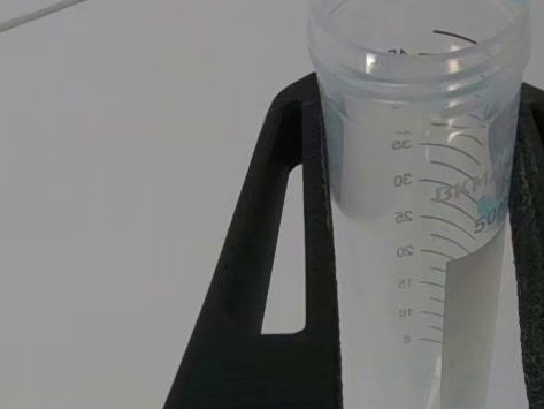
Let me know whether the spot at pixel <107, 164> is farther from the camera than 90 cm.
nope
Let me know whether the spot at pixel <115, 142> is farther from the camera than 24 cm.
yep
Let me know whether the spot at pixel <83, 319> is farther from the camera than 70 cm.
nope
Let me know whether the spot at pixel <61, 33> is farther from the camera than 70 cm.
nope
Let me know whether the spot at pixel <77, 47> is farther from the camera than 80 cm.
nope
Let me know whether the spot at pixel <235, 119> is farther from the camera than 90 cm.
nope
